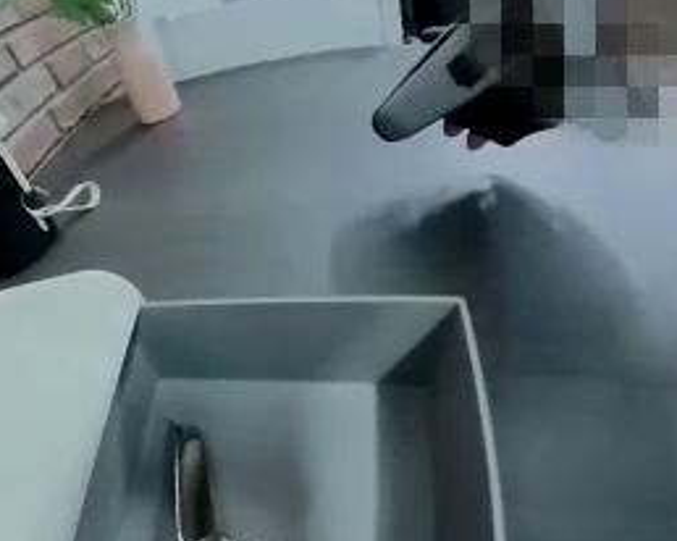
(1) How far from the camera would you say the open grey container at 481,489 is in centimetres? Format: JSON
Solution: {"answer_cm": 10.7}
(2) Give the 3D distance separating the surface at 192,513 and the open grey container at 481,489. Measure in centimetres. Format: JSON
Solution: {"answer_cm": 11.1}
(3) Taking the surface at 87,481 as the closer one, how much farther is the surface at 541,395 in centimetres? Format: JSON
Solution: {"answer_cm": 9.4}
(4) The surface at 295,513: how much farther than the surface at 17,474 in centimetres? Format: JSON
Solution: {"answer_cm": 5.4}
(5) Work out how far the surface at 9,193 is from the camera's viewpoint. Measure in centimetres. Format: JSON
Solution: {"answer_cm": 26.2}
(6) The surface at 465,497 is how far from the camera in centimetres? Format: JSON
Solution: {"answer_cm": 11.7}
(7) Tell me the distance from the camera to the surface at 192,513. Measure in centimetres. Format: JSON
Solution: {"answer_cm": 13.2}
